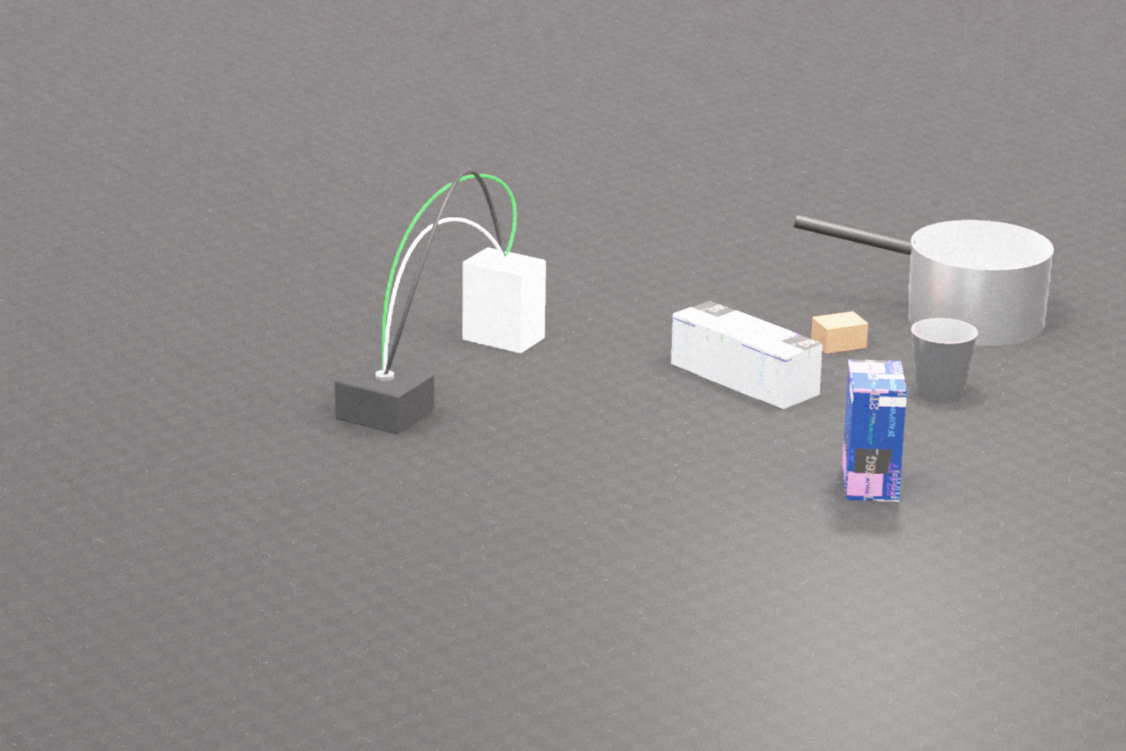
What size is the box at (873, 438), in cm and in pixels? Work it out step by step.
Real size ≈ 17.2 cm
Edges: (870, 499), (878, 360)
Apparent size = sqrt((878 - 870)^2 + (499 - 360)^2) = 139 px
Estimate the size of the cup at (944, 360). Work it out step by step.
Real size ≈ 12.0 cm
Edges: (944, 318), (944, 403)
Apparent size = 403 - 318 = 85 px
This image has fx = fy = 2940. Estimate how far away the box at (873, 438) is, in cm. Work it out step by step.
Distance = focal length * real size / apparent size = 2940 * 17.2 / 139 = 363.8 cm
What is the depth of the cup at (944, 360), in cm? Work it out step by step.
Distance = focal length * real size / apparent size = 2940 * 12.0 / 85 = 415.1 cm
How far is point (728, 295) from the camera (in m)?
4.277
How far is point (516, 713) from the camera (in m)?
3.142
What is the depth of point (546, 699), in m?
3.171
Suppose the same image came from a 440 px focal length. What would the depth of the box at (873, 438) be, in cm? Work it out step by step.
Distance = focal length * real size / apparent size = 440 * 17.2 / 139 = 54.4 cm
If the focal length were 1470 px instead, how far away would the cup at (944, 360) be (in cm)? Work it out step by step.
Distance = focal length * real size / apparent size = 1470 * 12.0 / 85 = 207.5 cm
